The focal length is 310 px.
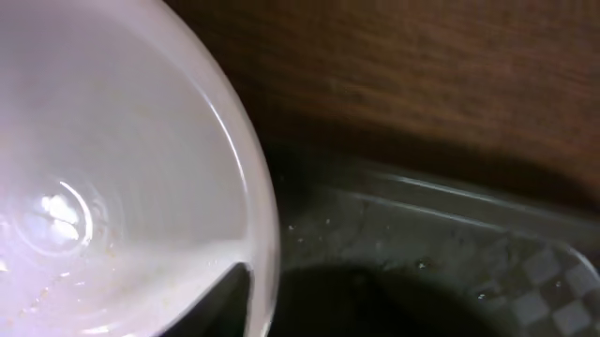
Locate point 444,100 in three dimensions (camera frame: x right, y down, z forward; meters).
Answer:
(0.060, -0.027, 0.123)

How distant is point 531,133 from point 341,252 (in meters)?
0.092

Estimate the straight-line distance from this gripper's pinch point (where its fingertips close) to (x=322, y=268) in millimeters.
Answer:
36

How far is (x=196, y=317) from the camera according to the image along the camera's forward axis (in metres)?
0.061

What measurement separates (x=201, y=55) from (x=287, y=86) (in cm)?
3.7

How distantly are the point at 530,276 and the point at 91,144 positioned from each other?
190 mm

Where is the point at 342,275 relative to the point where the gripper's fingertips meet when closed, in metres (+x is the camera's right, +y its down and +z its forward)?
(0.019, 0.011, 0.033)

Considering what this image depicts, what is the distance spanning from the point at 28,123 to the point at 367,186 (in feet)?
0.458

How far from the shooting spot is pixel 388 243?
126 mm

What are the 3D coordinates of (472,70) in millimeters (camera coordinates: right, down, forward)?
(71, -39, 123)

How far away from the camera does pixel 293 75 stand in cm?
12.4

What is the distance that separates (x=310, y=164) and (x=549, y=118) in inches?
3.94

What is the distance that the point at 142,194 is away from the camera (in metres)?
0.127

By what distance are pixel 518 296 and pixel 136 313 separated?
163mm

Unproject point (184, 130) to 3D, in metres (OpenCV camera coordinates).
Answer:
(-0.045, -0.015, 0.121)

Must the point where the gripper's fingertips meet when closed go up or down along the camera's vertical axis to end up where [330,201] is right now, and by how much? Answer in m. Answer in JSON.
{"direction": "up", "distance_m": 0.021}

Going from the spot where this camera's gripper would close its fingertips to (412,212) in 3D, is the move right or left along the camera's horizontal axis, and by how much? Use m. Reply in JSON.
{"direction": "right", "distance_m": 0.048}

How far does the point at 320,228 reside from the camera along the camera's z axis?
127 millimetres

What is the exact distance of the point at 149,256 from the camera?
129 millimetres

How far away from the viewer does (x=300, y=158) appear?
4.94 inches

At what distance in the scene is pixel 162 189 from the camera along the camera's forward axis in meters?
0.126

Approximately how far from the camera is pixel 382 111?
0.124 m
